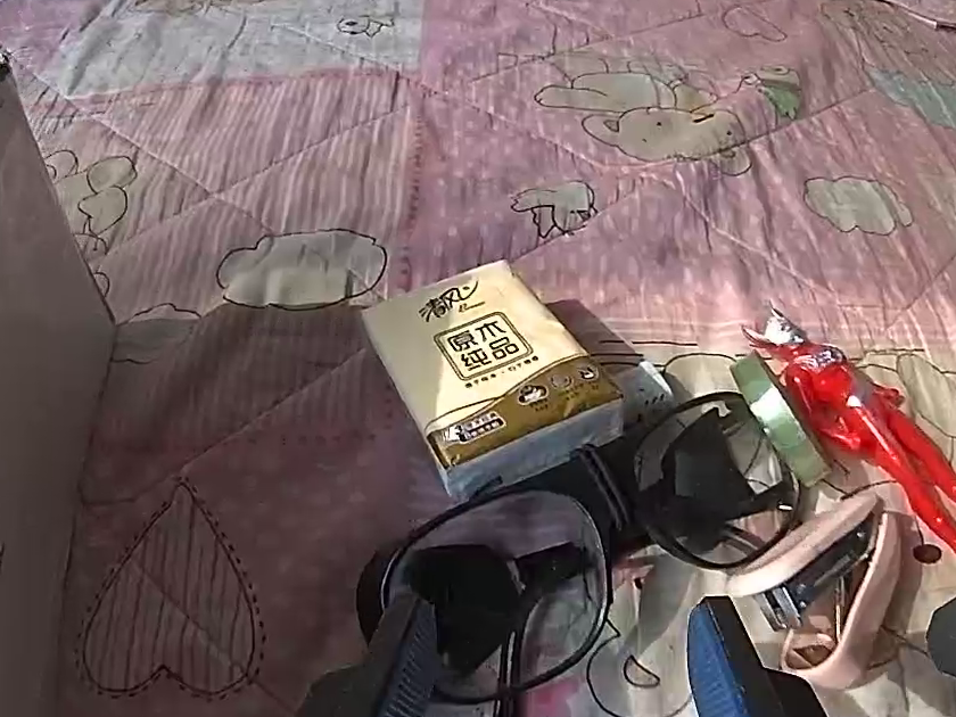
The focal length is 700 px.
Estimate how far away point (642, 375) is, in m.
0.234
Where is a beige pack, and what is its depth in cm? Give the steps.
Position in the image: (500, 392)
Endpoints: (411, 414), (569, 332)
Size in the image = sqrt((569 - 411)^2 + (414 - 332)^2) = 178 px
True size: about 5.2 cm
Distance = focal length * true size / size in the image = 700 * 5.2 / 178 = 20.4 cm
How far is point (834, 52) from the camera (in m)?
0.416
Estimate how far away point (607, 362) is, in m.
0.245
